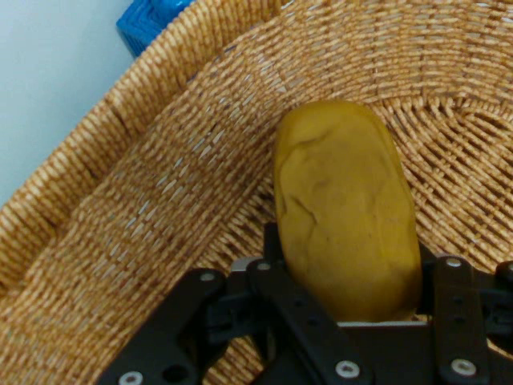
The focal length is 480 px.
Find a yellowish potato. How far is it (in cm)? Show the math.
Position in the image: (345, 240)
Opposite edges: (279, 239), (411, 194)
Size in the image = sqrt((411 - 279)^2 + (239 - 194)^2) = 139 px
True size ≈ 4.7 cm
Distance = focal length * true size / size in the image = 480 * 4.7 / 139 = 16.2 cm
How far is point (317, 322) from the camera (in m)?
0.11
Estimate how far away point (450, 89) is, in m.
0.23
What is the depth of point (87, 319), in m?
0.20
